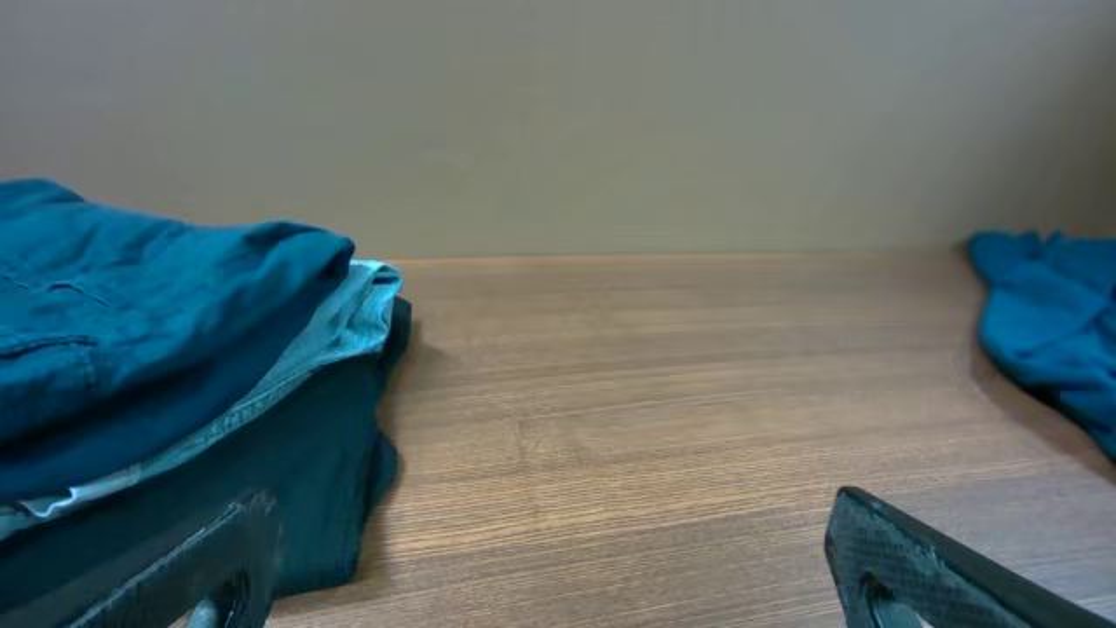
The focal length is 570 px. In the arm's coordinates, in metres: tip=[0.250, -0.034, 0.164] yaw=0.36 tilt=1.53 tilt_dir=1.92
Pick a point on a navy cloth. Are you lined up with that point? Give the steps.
Navy cloth: at (157, 306)
Spot straight below the gripper: below the image
Error right in the image ≈ -0.198 m
Error up in the image ≈ 0.187 m
Image right, in the arm's axes = (cos(yaw), sin(yaw)) = (cos(0.36), sin(0.36)) = (0.936, 0.352)
Image up, in the arm's axes = (-sin(yaw), cos(yaw)) = (-0.352, 0.936)
Move = error right × image right + error up × image up = -0.198 × (0.936, 0.352) + 0.187 × (-0.352, 0.936) = (-0.251, 0.105) m
Target = tip + move = (0.250, -0.034) + (-0.251, 0.105) = (-0.001, 0.071) m
Distance to move = √((-0.251)² + 0.105²) = 0.272 m
Lined up (within 0.02 m)? 0.272 ≥ 0.02, so no
